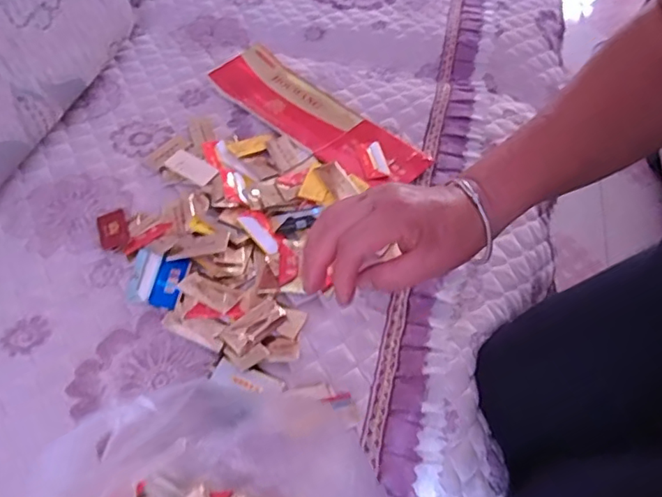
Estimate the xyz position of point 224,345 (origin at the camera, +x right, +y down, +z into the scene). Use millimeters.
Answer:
(-85, 77, 443)

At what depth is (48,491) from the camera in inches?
11.16

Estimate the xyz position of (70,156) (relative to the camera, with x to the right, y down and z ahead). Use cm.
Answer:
(-27.2, -9.6, 58.1)

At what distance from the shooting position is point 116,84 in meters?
0.657

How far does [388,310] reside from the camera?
47.6 cm

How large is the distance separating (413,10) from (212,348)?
584mm

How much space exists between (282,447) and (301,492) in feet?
0.106

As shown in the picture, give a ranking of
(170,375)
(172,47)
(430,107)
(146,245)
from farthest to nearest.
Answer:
(172,47), (430,107), (146,245), (170,375)

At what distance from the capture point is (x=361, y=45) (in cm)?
72.9

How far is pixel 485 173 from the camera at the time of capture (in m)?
0.400

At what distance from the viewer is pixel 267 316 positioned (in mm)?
463

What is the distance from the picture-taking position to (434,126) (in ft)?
2.054

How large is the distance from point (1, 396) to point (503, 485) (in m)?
0.381

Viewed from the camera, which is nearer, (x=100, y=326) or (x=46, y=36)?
(x=100, y=326)

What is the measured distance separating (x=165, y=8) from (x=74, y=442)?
641mm

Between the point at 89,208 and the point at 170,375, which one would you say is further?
the point at 89,208

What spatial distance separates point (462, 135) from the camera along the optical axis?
0.616 meters

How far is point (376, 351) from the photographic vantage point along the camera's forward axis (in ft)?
1.486

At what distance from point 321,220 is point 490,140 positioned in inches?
12.11

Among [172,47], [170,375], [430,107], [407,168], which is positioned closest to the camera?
[170,375]

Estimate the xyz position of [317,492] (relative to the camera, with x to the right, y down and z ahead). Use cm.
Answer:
(-0.9, 16.7, 38.2)

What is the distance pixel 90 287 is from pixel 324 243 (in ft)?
0.773

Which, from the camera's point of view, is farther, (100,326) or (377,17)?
(377,17)
